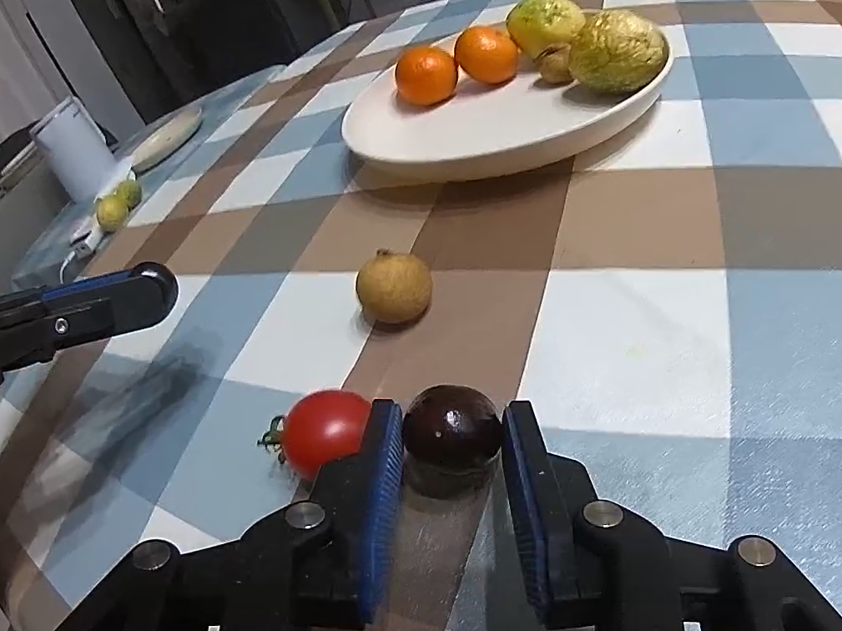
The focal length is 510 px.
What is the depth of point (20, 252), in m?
0.940
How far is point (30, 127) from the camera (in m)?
1.536
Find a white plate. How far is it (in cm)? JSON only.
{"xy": [441, 132], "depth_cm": 29.7}
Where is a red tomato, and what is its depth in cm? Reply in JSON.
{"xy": [321, 430], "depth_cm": 14.3}
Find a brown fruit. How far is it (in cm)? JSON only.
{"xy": [390, 283], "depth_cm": 18.7}
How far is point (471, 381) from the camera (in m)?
0.171
